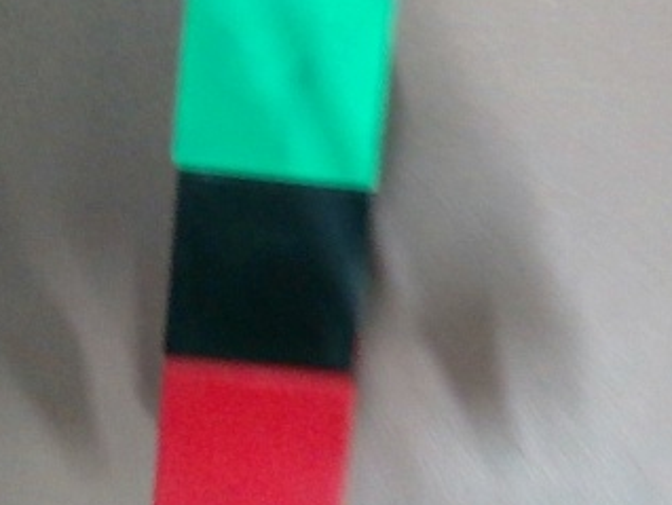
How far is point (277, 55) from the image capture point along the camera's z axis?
0.138 metres

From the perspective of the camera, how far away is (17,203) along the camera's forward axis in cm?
18.2

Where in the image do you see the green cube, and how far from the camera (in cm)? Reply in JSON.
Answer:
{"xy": [286, 72], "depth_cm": 13.8}

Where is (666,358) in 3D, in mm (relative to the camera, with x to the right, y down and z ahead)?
(76, 24, 184)

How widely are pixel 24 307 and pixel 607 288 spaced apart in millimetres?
130

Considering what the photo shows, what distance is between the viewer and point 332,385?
5.74 inches

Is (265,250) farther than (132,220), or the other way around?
(132,220)

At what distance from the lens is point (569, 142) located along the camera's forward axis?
0.178 m

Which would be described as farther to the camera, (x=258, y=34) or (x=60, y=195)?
(x=60, y=195)

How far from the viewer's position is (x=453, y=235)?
0.181 m

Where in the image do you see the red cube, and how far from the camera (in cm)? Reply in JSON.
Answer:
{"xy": [254, 453], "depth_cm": 14.7}

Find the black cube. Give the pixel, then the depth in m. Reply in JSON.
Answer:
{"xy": [265, 273], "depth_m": 0.144}

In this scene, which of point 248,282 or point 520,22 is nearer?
point 248,282

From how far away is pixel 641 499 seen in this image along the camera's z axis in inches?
7.44

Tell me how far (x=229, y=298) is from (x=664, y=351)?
10.3cm

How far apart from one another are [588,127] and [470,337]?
0.176 feet

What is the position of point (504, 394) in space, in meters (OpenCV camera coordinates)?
(0.039, 0.032, 0.186)

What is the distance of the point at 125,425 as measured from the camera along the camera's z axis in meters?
0.189

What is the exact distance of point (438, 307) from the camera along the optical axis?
183mm

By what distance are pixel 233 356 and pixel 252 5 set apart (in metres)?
0.060
